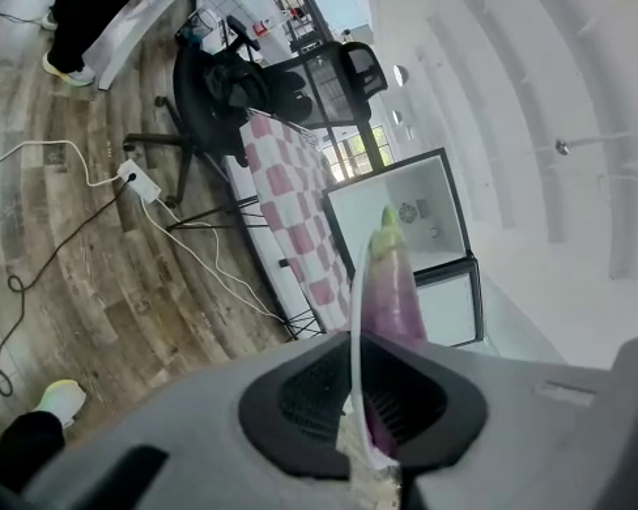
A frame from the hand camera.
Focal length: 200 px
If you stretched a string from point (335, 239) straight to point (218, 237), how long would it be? They're about 828mm apart.
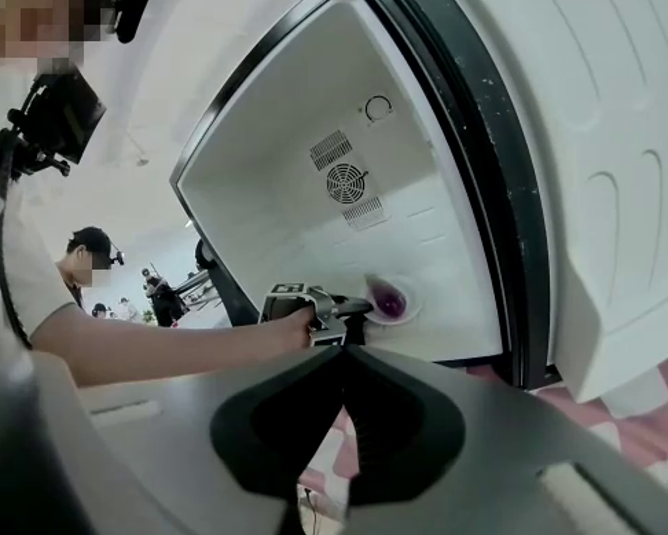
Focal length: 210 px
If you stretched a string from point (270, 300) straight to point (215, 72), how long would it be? They're about 4023mm apart.
